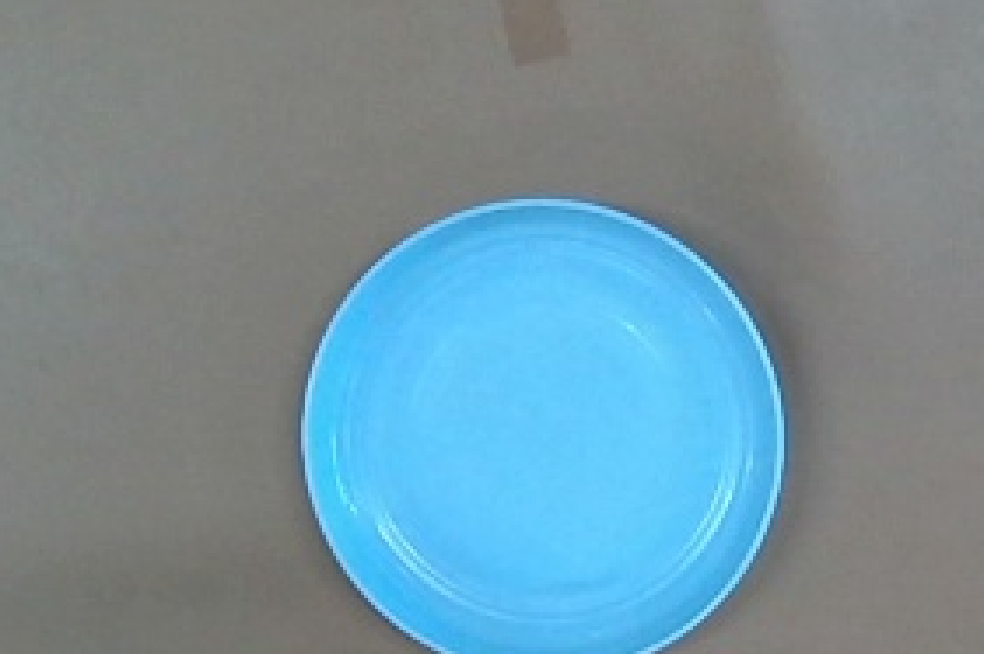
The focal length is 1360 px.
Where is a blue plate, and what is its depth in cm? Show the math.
Position in the image: (544, 400)
Edge pixels: (302, 438), (782, 438)
Size in pixels = 782 - 302 = 480 px
Real size ≈ 19.7 cm
Distance from the camera = focal length * real size / size in pixels = 1360 * 19.7 / 480 = 55.8 cm
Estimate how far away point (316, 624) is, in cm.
59.4
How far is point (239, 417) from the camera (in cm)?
57.9
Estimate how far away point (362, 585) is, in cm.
56.6
